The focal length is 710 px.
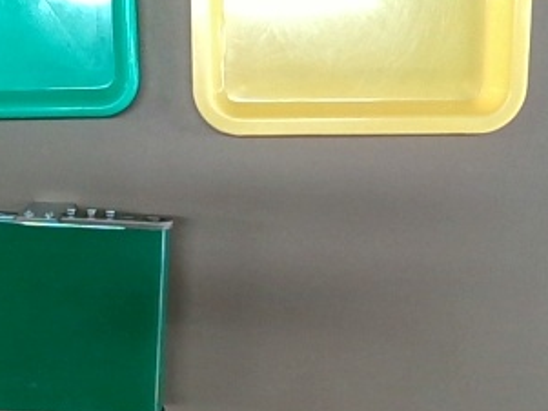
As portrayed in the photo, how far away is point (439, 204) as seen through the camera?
1.957 ft

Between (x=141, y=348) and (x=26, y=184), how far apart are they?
0.166 metres

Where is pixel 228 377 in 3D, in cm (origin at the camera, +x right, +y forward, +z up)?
(-4.0, 61.4, -14.9)

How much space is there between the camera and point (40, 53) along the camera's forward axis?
0.553 metres

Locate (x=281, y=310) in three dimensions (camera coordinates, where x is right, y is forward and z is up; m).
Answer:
(0.006, 0.605, -0.089)

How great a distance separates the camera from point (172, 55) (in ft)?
1.839

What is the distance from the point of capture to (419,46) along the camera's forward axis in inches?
22.54

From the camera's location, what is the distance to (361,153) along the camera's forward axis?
58.4 cm

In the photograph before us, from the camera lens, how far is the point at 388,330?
0.615m

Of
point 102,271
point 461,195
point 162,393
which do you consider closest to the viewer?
point 102,271

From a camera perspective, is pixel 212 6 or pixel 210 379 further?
pixel 210 379

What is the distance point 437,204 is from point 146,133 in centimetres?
25.0

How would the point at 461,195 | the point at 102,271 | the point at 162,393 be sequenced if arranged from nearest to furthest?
the point at 102,271, the point at 162,393, the point at 461,195

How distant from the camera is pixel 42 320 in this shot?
525mm

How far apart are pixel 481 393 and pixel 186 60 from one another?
38.7 cm

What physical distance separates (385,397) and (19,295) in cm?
32.2

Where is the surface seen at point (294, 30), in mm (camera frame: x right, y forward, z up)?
(16, 563, 141)

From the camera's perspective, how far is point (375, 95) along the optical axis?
0.579m

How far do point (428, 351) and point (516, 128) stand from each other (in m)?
0.206

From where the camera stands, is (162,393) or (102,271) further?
(162,393)

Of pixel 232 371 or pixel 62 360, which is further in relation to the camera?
pixel 232 371

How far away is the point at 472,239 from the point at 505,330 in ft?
0.291

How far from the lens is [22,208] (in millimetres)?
577
